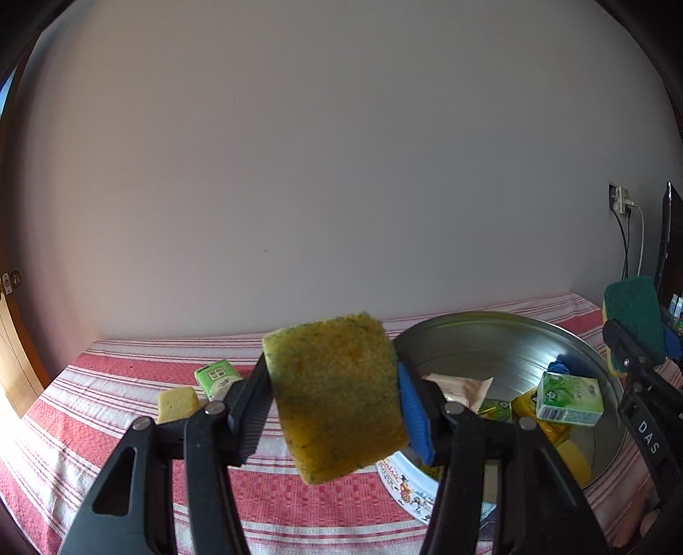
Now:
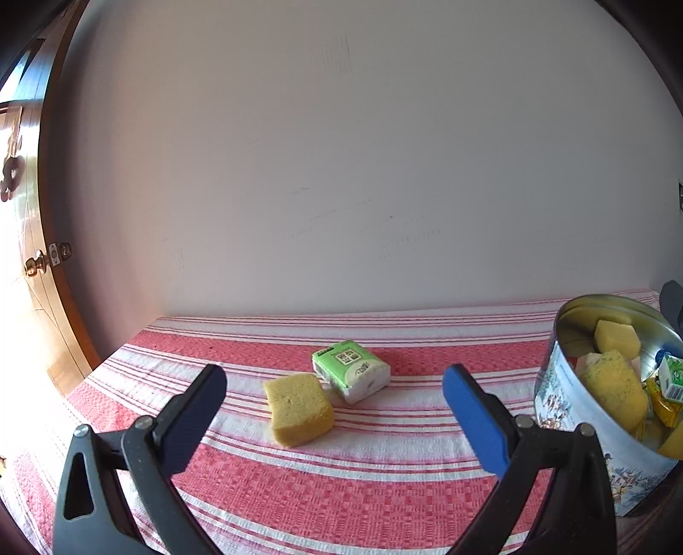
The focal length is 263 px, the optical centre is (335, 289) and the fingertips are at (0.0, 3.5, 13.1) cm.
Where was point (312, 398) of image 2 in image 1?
[185, 405]
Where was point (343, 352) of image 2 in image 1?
[215, 370]
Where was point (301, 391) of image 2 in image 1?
[180, 399]
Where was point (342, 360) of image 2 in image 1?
[211, 376]
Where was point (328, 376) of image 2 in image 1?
[203, 388]
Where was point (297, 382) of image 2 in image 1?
[179, 393]
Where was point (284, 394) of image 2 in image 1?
[169, 401]
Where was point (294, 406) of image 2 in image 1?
[173, 410]
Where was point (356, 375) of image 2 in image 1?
[218, 388]
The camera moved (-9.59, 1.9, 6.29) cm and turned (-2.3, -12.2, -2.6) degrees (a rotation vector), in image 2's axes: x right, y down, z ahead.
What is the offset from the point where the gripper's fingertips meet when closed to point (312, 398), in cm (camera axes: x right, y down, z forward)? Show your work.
Match in image 1: (185, 405)
Lens distortion: too large to triangulate
Depth ≈ 20.3 cm
Right of the camera ≈ -1.9 cm
Down from the camera ≈ 9.0 cm
Offset = (right, down, depth) − fingertips = (-1.9, 9.0, 20.3) − (0.0, 3.5, 13.1) = (-1.9, 5.5, 7.2) cm
Between the fingers? no
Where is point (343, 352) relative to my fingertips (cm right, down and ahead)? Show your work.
Match in image 1: (215, 370)
Lens distortion: too large to triangulate
Depth ≈ 25.5 cm
Right of the camera = (x − centre x) × depth / focal length = (343 − 335) × 25.5 / 263 = 0.8 cm
Down from the camera = (y − centre y) × depth / focal length = (352 − 289) × 25.5 / 263 = 6.1 cm
Offset = (right, down, depth) − fingertips = (0.8, 6.1, 25.5) − (0.0, 3.5, 13.1) = (0.8, 2.6, 12.4) cm
Between the fingers? no
